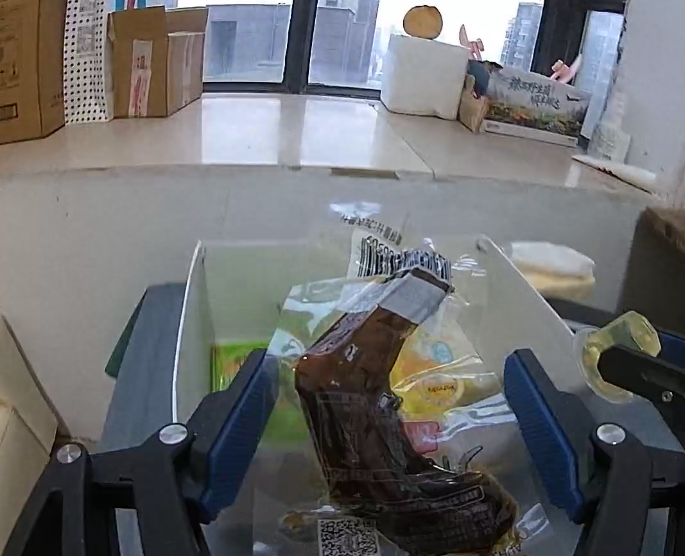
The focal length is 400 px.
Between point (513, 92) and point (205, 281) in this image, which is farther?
point (513, 92)

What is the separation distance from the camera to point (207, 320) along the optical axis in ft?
1.156

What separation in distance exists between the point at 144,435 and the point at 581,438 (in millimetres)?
337

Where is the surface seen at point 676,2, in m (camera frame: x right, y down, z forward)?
(0.687, -0.579, 0.443)

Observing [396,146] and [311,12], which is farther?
[311,12]

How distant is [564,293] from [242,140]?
488mm

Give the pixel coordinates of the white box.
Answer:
[196,320]

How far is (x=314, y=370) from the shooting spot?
4.40 inches

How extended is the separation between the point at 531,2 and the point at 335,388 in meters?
1.227

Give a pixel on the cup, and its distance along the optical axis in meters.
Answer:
[626,339], 0.153 meters

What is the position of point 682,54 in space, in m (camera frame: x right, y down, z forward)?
(0.684, -0.454, 0.479)

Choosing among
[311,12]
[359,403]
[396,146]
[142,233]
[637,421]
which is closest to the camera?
[359,403]

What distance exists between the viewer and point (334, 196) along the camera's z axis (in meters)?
0.507

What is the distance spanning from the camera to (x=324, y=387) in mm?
110

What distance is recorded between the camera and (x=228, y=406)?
9.3 cm

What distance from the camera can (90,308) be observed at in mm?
551

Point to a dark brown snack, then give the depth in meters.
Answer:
(382, 422), 0.110 meters

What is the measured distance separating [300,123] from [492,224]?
0.376 m

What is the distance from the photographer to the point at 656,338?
14.5 centimetres

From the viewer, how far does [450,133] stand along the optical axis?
28.71 inches
